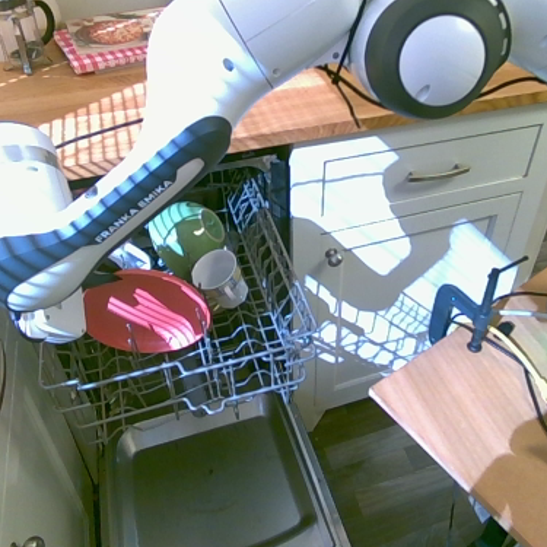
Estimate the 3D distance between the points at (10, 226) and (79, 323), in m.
0.23
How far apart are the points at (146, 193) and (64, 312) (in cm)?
27.2
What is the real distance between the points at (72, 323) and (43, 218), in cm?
21.9
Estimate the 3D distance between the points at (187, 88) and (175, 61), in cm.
2.3
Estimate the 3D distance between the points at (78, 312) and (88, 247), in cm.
23.2
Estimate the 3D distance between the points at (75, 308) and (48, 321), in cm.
4.8
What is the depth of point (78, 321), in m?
0.67
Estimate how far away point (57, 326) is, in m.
0.64
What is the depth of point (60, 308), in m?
0.65
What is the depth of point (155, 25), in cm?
46.9
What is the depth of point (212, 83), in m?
0.45
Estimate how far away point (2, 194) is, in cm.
48.4
